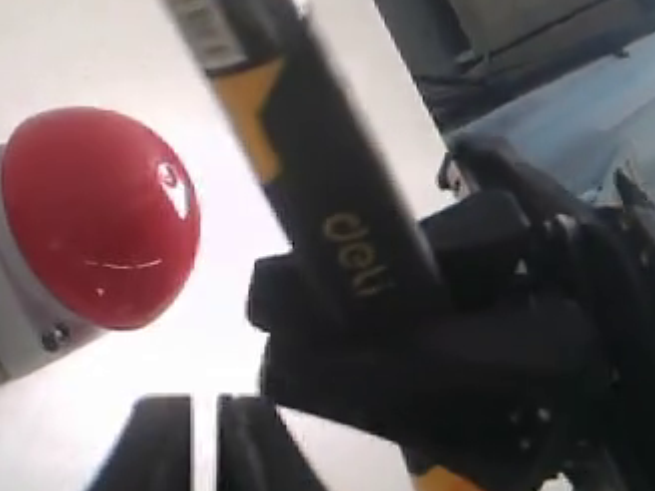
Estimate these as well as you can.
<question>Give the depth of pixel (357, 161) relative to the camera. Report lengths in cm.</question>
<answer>about 20.8 cm</answer>
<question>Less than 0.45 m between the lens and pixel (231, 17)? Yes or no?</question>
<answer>yes</answer>
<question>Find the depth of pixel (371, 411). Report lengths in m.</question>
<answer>about 0.232 m</answer>
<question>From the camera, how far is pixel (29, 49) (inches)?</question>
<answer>about 17.3 in</answer>
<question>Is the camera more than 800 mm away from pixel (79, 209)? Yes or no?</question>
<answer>no</answer>
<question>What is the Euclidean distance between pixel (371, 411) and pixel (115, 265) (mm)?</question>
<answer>about 139 mm</answer>
